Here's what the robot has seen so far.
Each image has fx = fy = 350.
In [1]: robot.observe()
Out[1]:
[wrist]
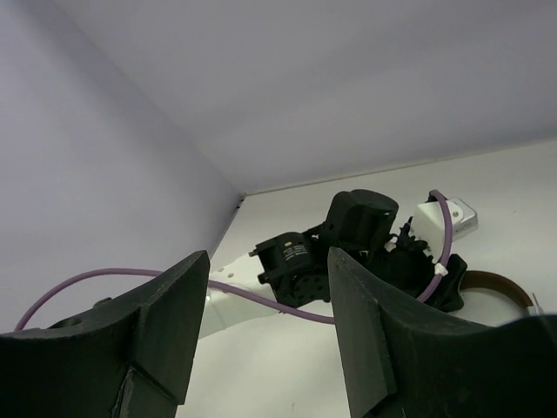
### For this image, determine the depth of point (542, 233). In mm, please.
481

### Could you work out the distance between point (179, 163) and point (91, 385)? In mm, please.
964

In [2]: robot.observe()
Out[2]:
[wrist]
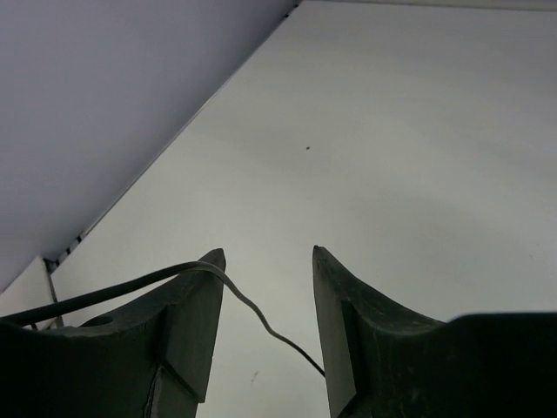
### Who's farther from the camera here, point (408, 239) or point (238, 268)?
point (238, 268)

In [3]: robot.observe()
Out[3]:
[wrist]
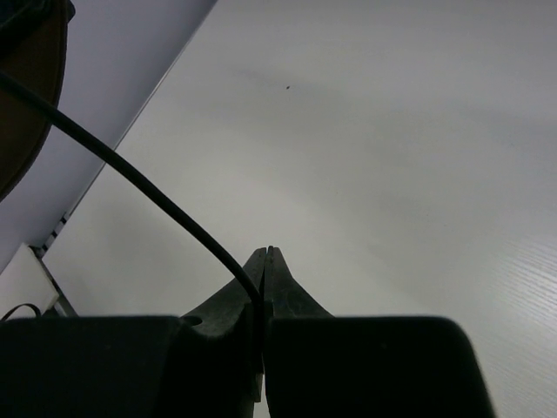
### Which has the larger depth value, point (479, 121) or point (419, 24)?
point (419, 24)

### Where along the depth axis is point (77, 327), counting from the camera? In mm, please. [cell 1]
68

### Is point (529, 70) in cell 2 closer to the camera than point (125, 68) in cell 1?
yes

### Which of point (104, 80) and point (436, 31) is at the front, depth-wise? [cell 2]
point (436, 31)

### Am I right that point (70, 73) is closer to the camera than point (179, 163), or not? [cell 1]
yes

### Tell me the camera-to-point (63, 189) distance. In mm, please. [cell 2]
626

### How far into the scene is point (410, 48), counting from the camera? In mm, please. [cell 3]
387

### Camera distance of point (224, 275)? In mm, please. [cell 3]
387

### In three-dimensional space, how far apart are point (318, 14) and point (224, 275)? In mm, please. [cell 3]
382

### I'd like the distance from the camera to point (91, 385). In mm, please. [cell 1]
59

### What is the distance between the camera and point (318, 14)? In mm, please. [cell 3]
484

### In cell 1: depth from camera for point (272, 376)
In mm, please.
583

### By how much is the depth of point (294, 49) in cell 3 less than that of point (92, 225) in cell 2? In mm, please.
150

